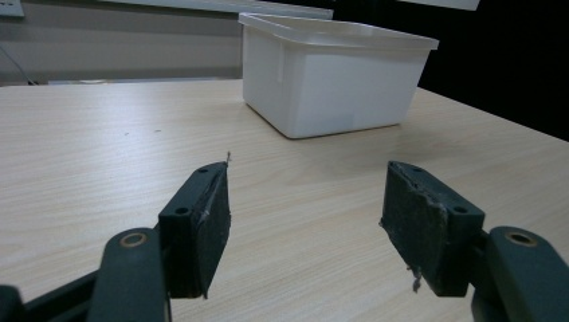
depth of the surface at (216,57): 127 cm
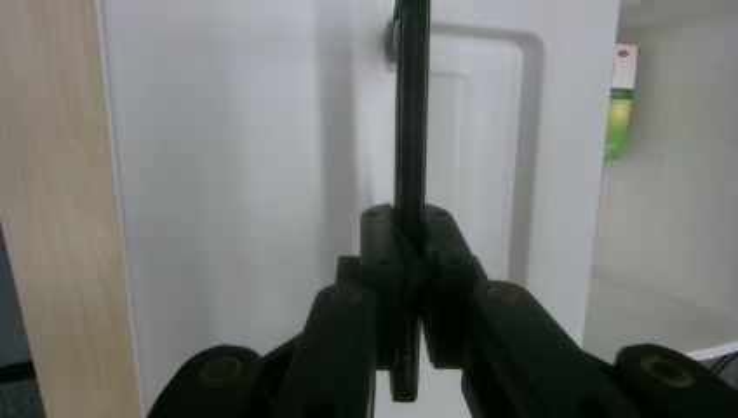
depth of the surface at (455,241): 9 cm
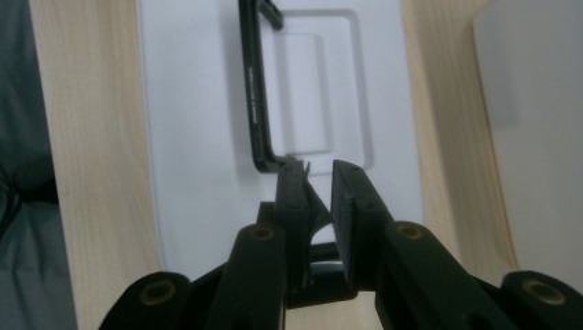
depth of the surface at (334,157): 20 cm
